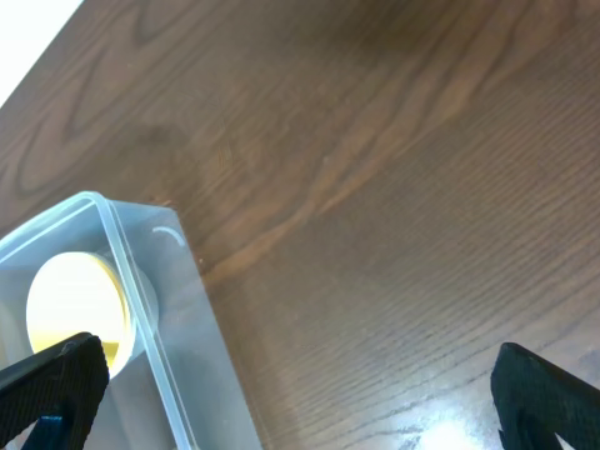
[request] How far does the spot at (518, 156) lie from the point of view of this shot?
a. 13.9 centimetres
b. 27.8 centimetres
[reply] b
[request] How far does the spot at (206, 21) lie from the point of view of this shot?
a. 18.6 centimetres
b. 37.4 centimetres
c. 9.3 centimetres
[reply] b
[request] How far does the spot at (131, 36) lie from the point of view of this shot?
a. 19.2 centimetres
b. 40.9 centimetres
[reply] b
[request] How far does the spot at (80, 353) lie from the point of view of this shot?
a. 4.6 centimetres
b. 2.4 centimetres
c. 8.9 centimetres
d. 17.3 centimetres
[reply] c
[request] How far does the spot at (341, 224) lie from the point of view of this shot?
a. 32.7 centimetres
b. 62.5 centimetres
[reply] a
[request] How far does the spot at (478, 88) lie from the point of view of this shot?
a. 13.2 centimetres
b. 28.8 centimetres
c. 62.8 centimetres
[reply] b
